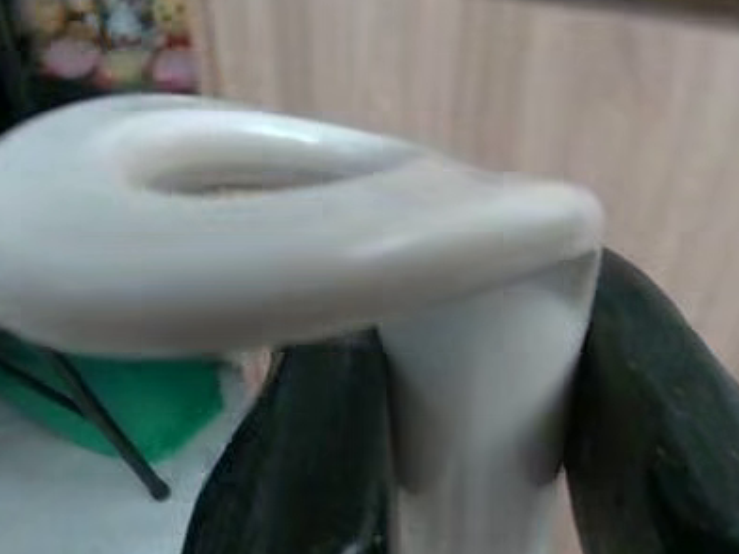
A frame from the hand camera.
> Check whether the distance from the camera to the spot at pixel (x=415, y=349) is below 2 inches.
no
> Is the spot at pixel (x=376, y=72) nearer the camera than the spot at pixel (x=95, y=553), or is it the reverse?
The spot at pixel (x=376, y=72).
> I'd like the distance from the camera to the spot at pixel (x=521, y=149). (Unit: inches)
Somewhere near 21.2 inches.
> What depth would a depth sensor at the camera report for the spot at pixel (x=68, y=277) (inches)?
3.0 inches or so.
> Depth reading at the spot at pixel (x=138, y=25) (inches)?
41.4 inches or so.
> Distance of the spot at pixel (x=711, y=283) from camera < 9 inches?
no
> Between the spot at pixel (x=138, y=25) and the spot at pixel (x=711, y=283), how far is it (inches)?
Somewhere around 32.7 inches.
